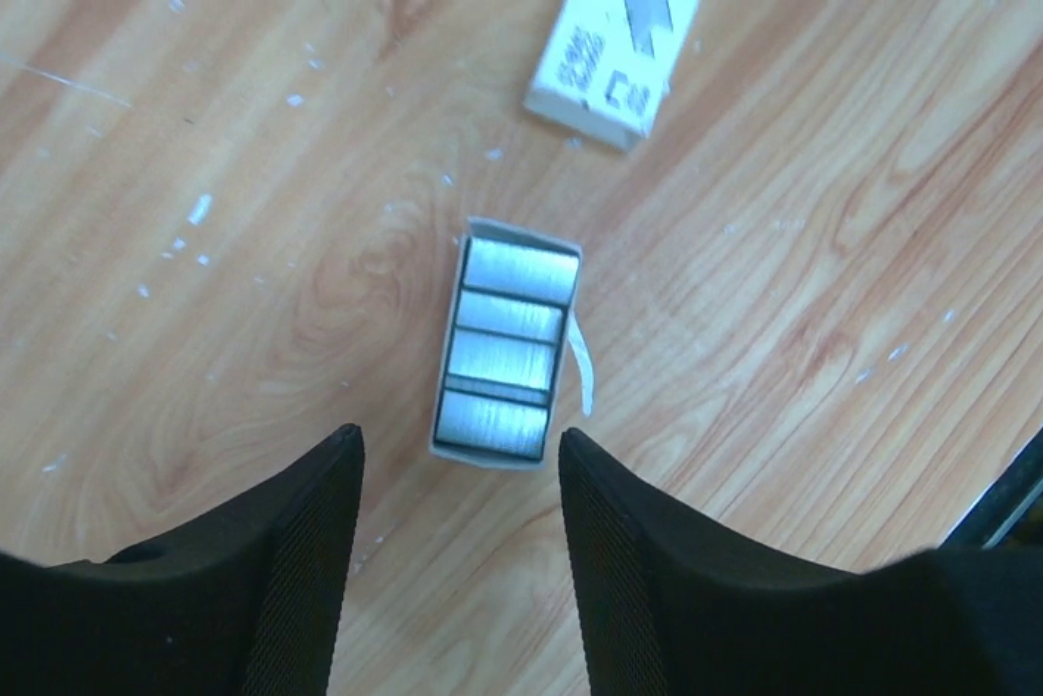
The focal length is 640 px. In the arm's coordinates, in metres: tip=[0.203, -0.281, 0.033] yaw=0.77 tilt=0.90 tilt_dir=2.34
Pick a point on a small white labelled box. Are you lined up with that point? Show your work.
Small white labelled box: pixel (617, 37)
Where the gripper would land if lowered vertically: (459, 436)
Gap right in the picture ≈ 0.036 m
Gap up in the picture ≈ 0.096 m
Picture right, in the arm's axes = (cos(yaw), sin(yaw)) = (cos(0.77), sin(0.77)) = (0.718, 0.696)
Picture up, in the arm's axes = (-sin(yaw), cos(yaw)) = (-0.696, 0.718)
Move = gap right × picture right + gap up × picture up = 0.036 × (0.718, 0.696) + 0.096 × (-0.696, 0.718) = (-0.041, 0.094) m
New position = tip + move = (0.203, -0.281) + (-0.041, 0.094) = (0.162, -0.187) m
Length of the move = √((-0.041)² + 0.094²) = 0.103 m
Lined up (within 0.02 m)? 0.103 ≥ 0.02, so no
